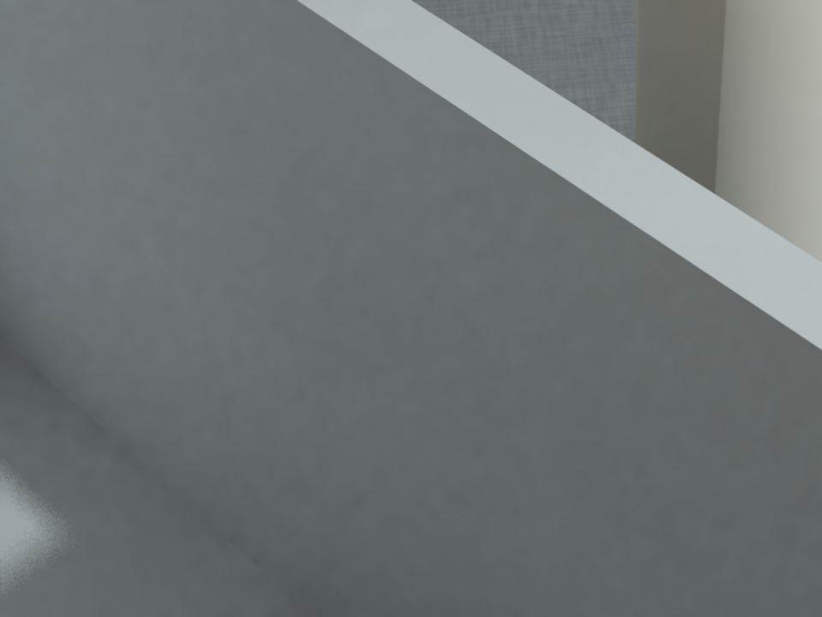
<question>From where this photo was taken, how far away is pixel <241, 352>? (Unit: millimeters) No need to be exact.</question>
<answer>492</answer>
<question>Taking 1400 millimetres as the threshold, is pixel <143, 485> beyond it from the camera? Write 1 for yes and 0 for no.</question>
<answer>0</answer>
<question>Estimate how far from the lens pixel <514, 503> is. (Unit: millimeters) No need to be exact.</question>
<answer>426</answer>
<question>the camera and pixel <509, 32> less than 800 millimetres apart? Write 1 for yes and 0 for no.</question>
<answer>0</answer>
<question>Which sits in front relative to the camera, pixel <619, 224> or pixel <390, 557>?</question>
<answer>pixel <619, 224></answer>
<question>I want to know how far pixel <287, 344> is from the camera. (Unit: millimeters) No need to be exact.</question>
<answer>469</answer>
